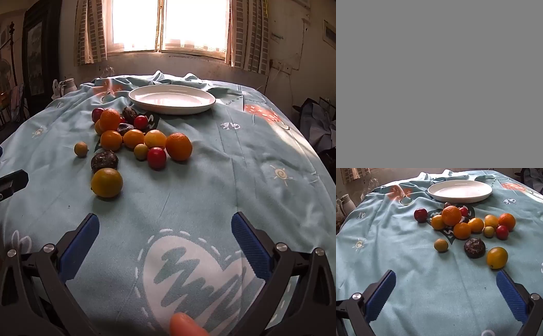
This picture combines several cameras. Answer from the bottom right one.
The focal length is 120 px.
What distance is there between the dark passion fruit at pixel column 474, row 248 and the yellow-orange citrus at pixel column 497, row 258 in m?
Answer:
0.050m
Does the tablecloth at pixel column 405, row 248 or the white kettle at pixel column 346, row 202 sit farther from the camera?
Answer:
the white kettle
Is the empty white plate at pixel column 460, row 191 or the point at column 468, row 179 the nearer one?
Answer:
the empty white plate at pixel column 460, row 191
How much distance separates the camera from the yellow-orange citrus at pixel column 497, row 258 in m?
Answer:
0.191m
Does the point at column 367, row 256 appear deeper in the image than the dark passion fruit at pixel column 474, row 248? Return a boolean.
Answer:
true
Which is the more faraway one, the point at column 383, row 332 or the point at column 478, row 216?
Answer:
the point at column 478, row 216
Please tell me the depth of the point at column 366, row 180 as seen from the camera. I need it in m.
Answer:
1.031m
